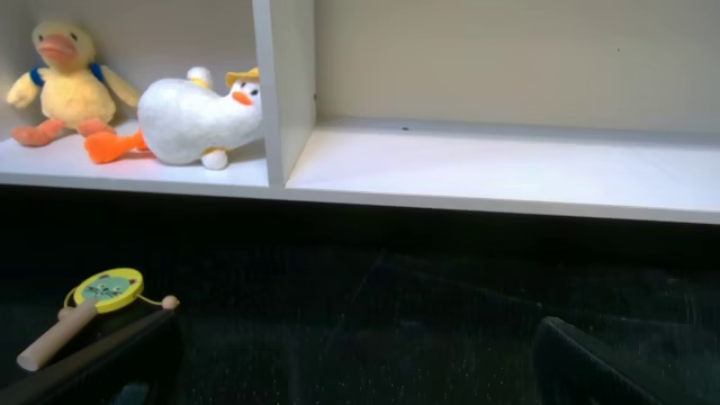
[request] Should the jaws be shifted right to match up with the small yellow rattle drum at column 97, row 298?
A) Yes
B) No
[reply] B
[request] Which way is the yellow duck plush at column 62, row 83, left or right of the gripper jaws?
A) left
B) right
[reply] A
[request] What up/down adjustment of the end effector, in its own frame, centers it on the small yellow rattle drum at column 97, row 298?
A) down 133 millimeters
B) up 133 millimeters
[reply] A
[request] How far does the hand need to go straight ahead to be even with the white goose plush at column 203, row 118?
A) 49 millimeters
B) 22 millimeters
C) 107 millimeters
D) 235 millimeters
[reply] D
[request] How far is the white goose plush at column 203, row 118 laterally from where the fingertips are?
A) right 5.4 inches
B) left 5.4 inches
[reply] B
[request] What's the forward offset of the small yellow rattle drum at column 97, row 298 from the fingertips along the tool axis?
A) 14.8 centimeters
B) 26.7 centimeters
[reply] A
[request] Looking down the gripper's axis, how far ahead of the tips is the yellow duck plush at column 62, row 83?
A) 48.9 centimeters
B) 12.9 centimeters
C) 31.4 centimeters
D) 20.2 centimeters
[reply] C
